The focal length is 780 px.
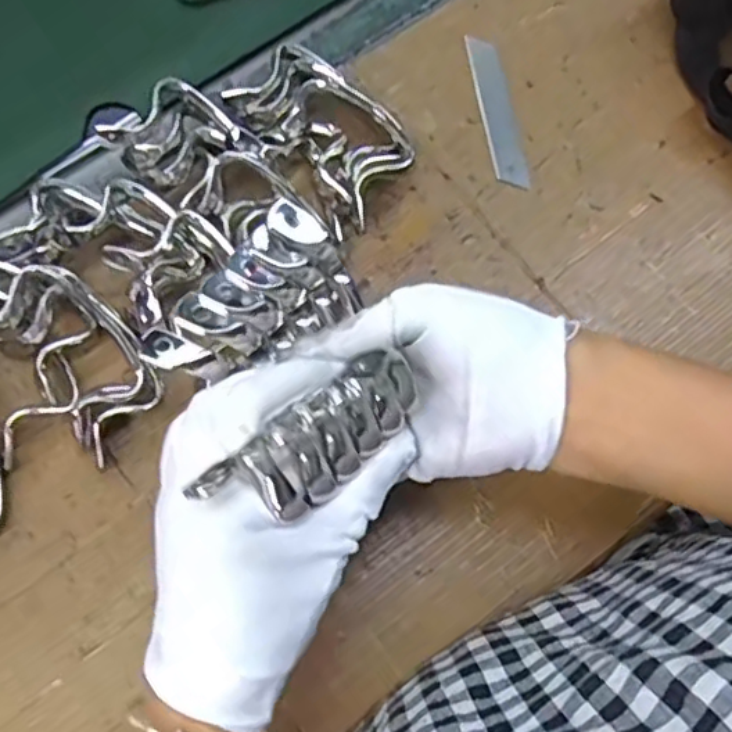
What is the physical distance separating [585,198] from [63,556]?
34.7cm

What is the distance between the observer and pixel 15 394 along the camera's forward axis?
16.36 inches

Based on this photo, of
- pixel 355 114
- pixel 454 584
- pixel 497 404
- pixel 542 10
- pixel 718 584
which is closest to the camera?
pixel 718 584

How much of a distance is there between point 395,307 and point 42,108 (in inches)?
13.32

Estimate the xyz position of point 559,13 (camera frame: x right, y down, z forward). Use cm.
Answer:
(12.3, -22.4, 49.6)

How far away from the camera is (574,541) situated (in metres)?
0.405

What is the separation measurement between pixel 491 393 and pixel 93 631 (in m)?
0.234

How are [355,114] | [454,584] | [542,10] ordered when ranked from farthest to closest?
[542,10], [355,114], [454,584]

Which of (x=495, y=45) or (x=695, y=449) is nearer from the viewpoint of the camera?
(x=695, y=449)

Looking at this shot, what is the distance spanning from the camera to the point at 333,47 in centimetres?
47.7

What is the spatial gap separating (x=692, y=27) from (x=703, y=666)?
0.397 meters

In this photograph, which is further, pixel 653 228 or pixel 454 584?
pixel 653 228

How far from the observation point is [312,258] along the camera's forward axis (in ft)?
1.083

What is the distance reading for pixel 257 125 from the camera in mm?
442

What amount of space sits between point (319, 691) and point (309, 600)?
0.110m

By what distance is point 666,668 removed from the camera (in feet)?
0.742

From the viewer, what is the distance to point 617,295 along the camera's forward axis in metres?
0.441

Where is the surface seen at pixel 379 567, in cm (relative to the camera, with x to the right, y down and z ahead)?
(0.7, 10.2, 39.5)

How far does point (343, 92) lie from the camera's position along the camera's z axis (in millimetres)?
442

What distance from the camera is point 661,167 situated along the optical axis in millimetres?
458

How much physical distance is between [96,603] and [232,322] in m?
0.173

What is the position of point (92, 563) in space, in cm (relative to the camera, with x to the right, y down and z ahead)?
(-13.8, 10.0, 39.4)

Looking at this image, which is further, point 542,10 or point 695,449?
point 542,10
